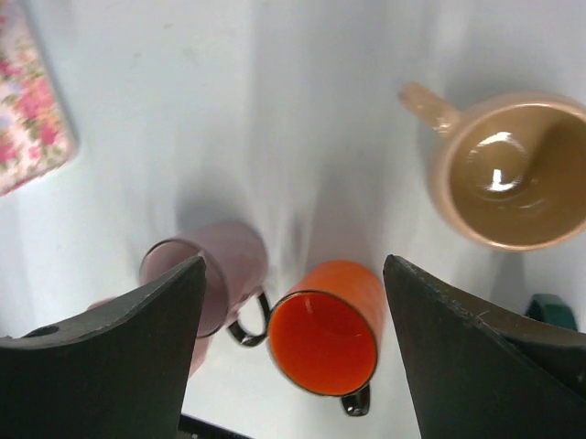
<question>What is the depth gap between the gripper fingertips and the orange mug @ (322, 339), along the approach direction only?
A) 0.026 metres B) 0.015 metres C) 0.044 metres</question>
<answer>C) 0.044 metres</answer>
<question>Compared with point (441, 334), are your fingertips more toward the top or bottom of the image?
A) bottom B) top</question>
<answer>B) top</answer>
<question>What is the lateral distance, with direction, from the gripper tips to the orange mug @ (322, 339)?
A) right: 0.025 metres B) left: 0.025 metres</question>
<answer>A) right: 0.025 metres</answer>
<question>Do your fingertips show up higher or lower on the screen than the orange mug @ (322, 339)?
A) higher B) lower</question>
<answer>A) higher</answer>
